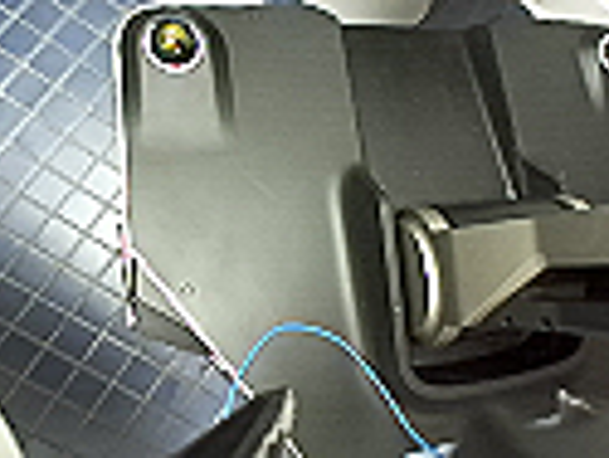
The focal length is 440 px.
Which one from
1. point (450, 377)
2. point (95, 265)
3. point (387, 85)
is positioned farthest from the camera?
point (95, 265)

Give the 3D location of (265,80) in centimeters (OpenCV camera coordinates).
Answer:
(-3.9, -15.3, 45.9)

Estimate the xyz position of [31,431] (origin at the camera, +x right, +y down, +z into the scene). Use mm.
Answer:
(-369, 275, 613)

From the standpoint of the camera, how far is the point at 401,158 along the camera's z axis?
506mm

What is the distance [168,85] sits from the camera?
0.444m

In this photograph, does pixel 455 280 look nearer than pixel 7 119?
Yes

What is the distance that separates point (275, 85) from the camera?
1.509 feet

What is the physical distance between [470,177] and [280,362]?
31.5 cm

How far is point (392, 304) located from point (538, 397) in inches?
7.07

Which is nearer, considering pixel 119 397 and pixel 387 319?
pixel 387 319

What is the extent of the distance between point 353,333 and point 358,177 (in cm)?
15.5

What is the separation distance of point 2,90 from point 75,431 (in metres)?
0.498

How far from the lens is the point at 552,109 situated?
524 mm

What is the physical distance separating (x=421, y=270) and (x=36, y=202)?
0.579m

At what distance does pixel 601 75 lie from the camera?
1.798ft

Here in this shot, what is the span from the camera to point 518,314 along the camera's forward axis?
292 millimetres

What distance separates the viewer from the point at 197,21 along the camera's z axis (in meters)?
0.457

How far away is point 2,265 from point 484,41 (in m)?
0.716

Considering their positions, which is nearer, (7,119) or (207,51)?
(207,51)

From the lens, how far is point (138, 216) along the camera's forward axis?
41.6 centimetres

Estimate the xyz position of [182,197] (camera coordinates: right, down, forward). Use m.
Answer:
(-0.114, -0.030, 0.425)

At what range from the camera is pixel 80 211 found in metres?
0.674

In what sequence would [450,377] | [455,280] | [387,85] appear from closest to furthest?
[455,280] < [450,377] < [387,85]
